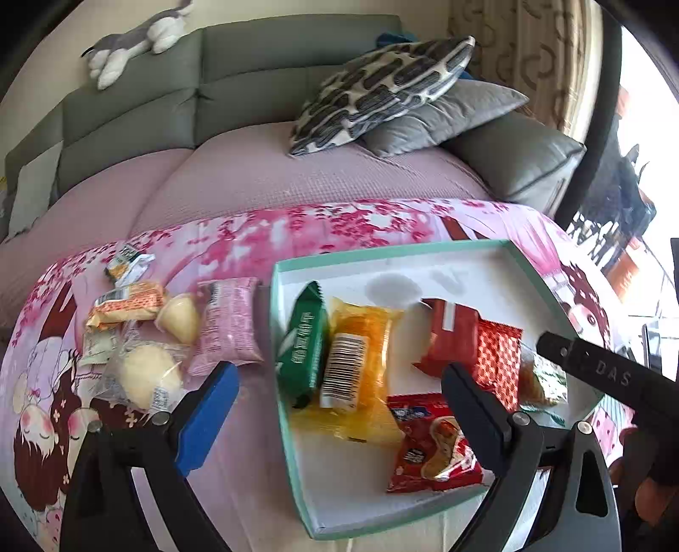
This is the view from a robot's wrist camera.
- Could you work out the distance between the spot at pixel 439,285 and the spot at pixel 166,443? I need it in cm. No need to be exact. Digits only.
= 27
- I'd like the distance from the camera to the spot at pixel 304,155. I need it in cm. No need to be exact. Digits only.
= 45
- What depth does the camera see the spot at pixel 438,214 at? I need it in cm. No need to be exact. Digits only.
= 35
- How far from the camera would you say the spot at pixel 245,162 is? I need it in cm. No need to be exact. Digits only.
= 45
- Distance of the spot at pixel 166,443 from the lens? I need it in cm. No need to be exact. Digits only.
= 5
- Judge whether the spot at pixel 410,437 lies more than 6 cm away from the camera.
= yep
